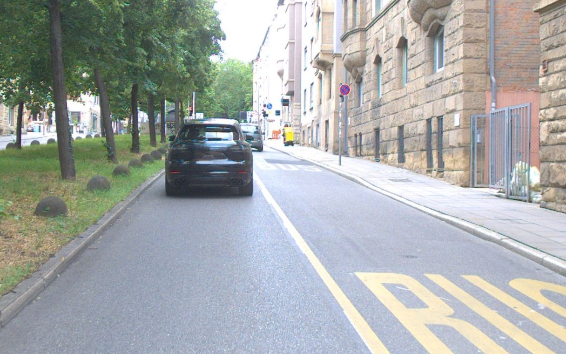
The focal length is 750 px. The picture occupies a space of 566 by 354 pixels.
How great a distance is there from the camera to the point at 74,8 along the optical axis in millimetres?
17409

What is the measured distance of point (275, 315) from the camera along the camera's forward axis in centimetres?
649

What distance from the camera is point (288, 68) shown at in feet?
215

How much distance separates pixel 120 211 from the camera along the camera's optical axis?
1306 centimetres

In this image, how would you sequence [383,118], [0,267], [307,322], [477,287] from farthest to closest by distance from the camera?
[383,118], [477,287], [0,267], [307,322]

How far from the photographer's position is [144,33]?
26039 mm

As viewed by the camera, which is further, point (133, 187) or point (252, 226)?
point (133, 187)

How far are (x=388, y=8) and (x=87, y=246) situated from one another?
21.5 m

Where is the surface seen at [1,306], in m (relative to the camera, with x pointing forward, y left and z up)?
(6.05, 2.30, -1.01)

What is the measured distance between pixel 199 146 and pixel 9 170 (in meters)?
5.60

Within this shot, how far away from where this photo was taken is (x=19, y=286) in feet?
22.0

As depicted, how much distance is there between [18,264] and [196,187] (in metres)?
8.44

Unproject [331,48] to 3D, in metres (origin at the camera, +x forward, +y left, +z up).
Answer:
(43.23, -2.76, 7.06)

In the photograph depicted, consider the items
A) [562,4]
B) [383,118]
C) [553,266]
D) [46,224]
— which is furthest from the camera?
[383,118]

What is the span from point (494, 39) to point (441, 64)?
135 inches

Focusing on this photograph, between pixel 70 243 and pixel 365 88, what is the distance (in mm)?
25260

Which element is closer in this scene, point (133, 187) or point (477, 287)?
point (477, 287)

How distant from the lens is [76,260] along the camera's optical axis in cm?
847

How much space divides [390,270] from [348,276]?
2.18 ft

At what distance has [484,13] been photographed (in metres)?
20.1

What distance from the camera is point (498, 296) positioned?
7.64 metres

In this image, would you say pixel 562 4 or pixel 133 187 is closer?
pixel 562 4

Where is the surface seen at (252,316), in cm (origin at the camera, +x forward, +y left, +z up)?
(645, 26, -113)
